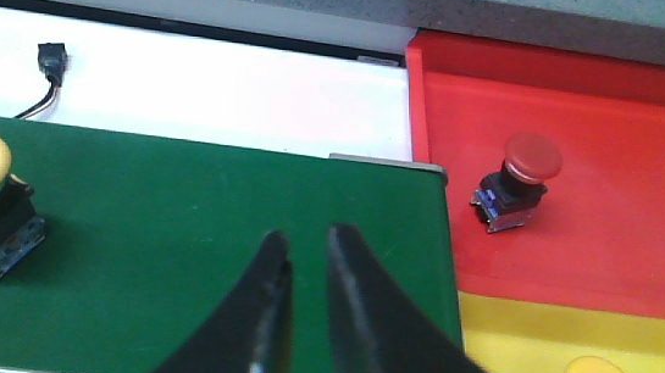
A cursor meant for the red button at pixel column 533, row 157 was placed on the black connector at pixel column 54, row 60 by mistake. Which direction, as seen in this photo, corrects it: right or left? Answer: right
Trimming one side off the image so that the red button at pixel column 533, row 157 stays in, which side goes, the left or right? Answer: left
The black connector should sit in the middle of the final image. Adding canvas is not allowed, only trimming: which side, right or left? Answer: right
